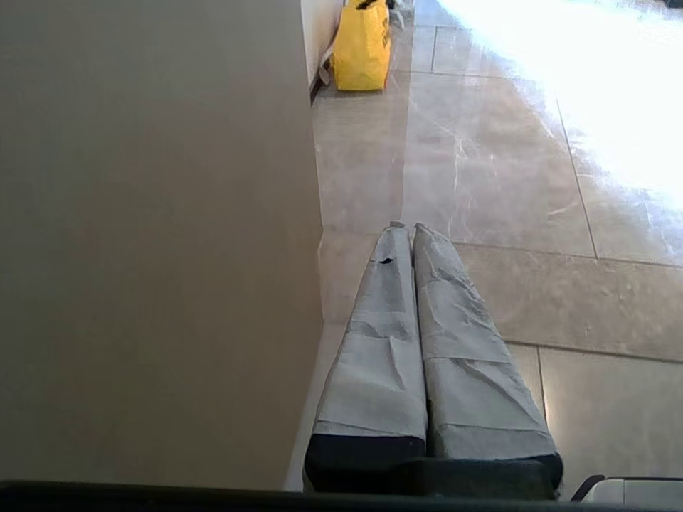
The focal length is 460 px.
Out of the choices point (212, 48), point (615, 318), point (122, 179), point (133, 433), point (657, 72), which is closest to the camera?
point (122, 179)

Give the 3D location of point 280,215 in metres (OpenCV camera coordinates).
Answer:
(-0.073, -0.049, 0.562)

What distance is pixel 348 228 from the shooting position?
3.567ft

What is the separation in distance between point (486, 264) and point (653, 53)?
4.460ft

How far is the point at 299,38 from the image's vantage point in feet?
2.382

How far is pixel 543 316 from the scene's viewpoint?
0.897 m

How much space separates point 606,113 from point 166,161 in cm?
150.8

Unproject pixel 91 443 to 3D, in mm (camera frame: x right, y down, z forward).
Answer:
(-132, 99, 249)

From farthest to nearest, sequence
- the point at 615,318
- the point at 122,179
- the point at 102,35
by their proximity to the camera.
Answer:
the point at 615,318 > the point at 122,179 > the point at 102,35

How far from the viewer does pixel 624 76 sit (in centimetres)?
157.3

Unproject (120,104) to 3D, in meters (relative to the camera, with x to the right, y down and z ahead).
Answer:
(-0.114, -0.079, 0.246)

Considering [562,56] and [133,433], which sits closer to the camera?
[133,433]

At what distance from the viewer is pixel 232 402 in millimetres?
452

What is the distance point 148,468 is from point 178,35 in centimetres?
28.1

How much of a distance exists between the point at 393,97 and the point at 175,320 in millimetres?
1336

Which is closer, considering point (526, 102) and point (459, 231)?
point (459, 231)

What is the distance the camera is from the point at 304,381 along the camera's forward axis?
30.35 inches

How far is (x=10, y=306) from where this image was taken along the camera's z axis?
0.191m

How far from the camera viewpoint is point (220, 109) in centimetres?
36.9

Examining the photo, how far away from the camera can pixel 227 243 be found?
0.406m

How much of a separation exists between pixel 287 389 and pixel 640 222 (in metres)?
0.935

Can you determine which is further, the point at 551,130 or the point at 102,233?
the point at 551,130

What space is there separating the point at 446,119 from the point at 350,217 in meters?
0.532
